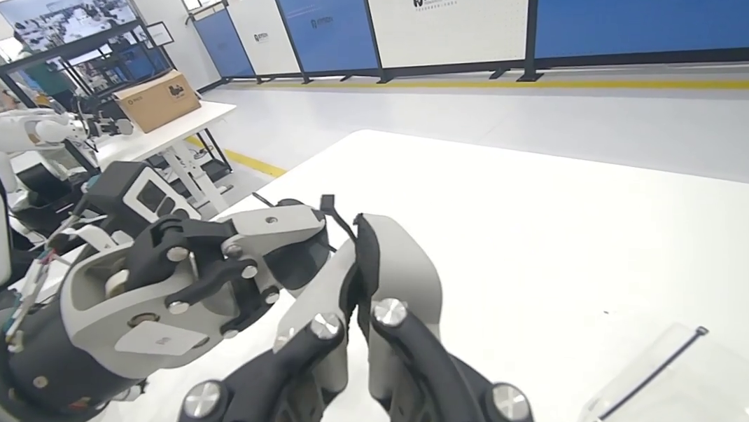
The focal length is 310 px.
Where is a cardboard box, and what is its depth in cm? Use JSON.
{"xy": [152, 104], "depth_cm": 140.3}
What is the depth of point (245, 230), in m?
0.163
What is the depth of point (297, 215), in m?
0.180
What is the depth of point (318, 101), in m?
2.930
